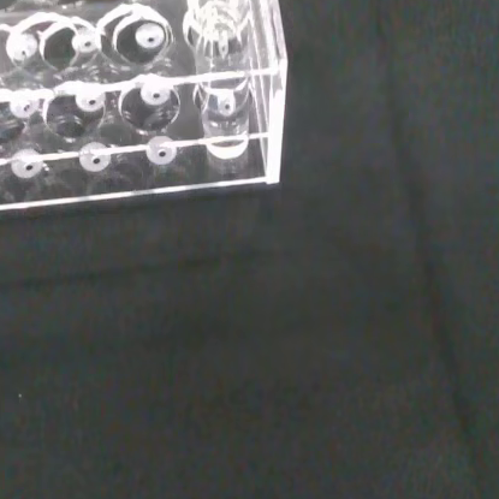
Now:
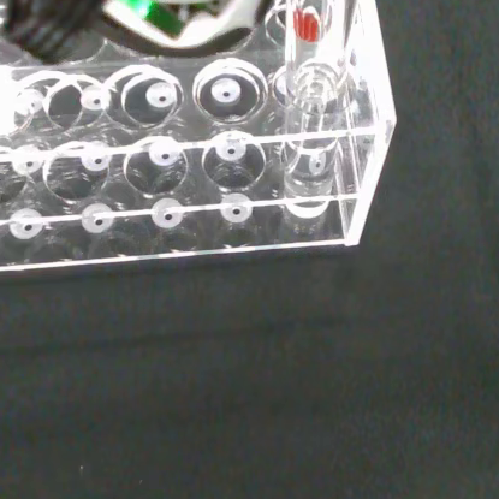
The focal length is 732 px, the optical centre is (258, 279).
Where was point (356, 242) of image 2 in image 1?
[276, 179]
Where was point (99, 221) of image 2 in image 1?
[29, 166]
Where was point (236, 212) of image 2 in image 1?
[162, 154]
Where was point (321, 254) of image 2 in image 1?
[246, 192]
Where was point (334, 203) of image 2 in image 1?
[254, 142]
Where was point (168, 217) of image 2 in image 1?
[97, 160]
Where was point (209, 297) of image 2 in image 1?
[138, 235]
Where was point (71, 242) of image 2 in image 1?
[4, 187]
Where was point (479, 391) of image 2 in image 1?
[389, 313]
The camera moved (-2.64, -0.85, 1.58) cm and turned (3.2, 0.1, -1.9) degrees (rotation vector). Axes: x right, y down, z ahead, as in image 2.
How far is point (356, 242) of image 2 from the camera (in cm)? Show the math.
Match in image 1: (276, 179)
Lens distortion: small
With the camera's turn undone = (276, 179) rotated by (-3.2, -0.1, 1.9) degrees = (277, 221)
Shift in x = 277 - 356 = -79 px
Pixels from centre = 277 - 258 = 19 px
Depth = (focal length * move right - pixels from centre * move ahead) / shift = (732 * (-2.64) - 19 * 1.58) / (-79) = (-1932.48 - 30.02) / (-79) = -1962.5 / (-79) = 24.8 cm
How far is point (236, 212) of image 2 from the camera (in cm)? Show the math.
Match in image 1: (162, 154)
Lens distortion: small
With the camera's turn undone = (162, 154) rotated by (-3.2, -0.1, 1.9) degrees = (165, 193)
Shift in x = 165 - 236 = -71 px
Pixels from centre = 165 - 258 = -93 px
Depth = (focal length * move right - pixels from centre * move ahead) / shift = (732 * (-2.64) - (-93) * 1.58) / (-71) = (-1932.48 - (-146.94)) / (-71) = -1785.54 / (-71) = 25.1 cm
